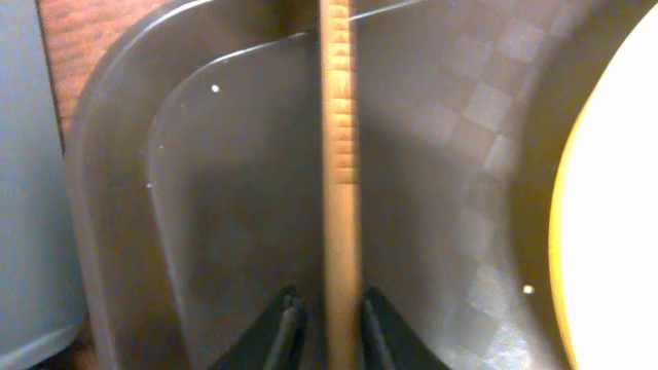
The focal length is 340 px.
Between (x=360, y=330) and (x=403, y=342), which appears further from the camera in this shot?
(x=360, y=330)

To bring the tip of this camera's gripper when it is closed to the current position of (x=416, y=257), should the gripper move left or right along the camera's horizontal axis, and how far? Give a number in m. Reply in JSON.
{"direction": "right", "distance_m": 0.026}

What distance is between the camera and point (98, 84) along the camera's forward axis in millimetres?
94

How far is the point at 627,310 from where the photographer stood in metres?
0.092

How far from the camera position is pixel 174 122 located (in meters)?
0.104

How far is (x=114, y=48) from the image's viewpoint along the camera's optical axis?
0.097 m

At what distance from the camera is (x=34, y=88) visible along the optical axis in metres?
0.101

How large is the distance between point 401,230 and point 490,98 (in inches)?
1.95

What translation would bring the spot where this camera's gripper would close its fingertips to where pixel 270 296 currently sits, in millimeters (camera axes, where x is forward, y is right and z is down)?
(2, -17, -1)

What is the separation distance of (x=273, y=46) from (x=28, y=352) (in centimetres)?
10.4

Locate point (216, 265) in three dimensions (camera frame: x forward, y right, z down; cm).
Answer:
(9.9, -3.4, 2.4)

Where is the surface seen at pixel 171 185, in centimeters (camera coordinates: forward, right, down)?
(10.2, -4.9, 0.0)

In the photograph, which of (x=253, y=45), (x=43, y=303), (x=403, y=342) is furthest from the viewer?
(x=253, y=45)

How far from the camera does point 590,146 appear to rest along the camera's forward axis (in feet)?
0.280

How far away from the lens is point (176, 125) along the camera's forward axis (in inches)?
4.10

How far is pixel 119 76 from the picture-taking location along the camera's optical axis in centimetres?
9.7

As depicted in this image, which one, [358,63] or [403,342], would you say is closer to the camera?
[403,342]

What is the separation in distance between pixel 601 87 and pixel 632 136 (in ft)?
0.078

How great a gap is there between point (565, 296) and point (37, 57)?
16.9 cm

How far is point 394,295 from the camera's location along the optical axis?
0.097m

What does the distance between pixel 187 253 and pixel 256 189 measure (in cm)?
2.8

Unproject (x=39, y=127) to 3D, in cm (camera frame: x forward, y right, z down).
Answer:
(9.9, -8.7, -1.7)

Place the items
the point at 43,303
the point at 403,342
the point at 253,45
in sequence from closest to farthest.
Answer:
the point at 403,342 < the point at 43,303 < the point at 253,45

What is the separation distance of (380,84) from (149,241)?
0.085 metres

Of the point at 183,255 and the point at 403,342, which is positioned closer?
the point at 403,342

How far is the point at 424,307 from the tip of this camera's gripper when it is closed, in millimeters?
28
